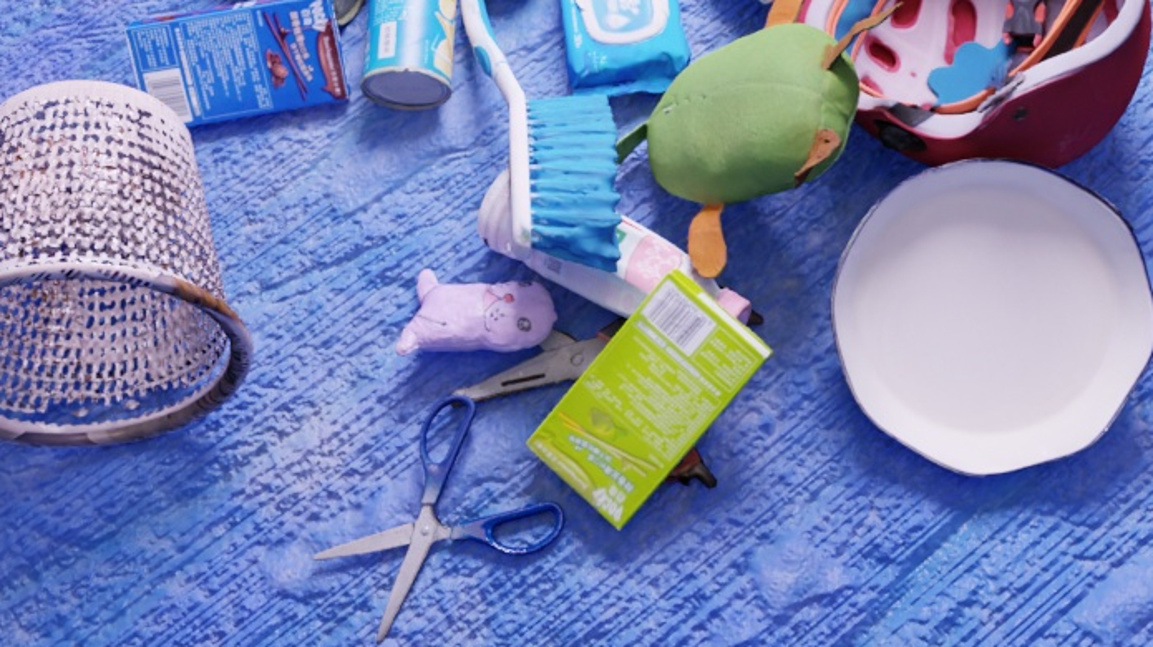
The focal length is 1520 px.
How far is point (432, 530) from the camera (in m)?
1.02
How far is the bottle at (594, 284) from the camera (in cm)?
105.6
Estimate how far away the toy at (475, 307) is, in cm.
106.4
